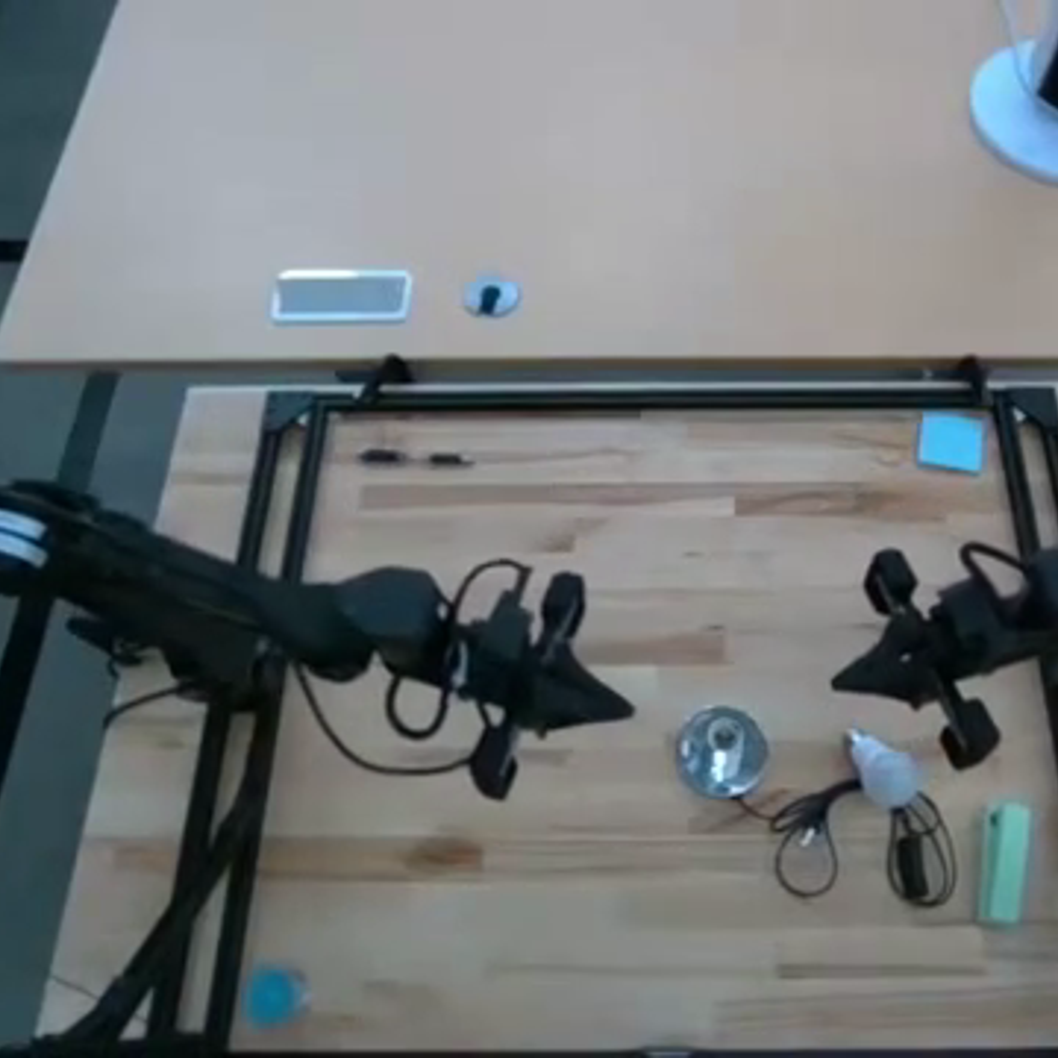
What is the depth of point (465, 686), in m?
0.744
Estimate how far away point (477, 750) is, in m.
0.695
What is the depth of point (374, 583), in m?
0.695
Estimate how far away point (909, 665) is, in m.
0.758
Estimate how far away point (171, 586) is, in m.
0.697
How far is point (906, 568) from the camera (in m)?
0.795
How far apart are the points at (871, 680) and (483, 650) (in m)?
0.314
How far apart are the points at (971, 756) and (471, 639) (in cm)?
40.2
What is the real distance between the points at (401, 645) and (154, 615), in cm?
28.4
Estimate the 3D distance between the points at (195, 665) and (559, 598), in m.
0.377
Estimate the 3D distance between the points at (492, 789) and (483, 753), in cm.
3.3
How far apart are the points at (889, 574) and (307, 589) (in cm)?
48.1
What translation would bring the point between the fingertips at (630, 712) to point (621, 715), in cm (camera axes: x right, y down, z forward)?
-0.7, 0.1, -0.5
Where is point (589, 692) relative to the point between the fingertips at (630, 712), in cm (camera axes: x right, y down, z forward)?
-3.3, -1.6, 0.2
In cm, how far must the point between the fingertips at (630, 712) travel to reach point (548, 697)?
6.8
